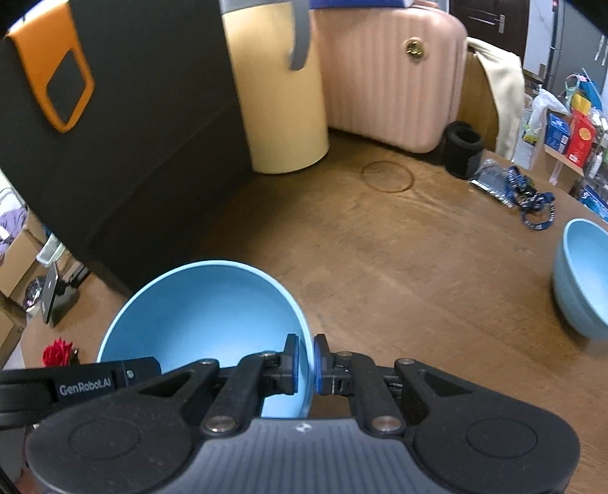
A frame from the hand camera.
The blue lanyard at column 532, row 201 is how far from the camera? 312 mm
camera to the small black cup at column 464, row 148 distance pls 327 mm
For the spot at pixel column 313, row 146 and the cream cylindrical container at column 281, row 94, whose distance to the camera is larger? the spot at pixel column 313, row 146
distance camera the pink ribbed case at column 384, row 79 324 mm
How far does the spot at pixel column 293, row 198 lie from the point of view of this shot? 381 mm
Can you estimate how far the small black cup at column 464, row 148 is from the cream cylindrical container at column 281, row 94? 262 mm
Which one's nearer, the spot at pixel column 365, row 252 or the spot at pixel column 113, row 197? the spot at pixel column 113, row 197
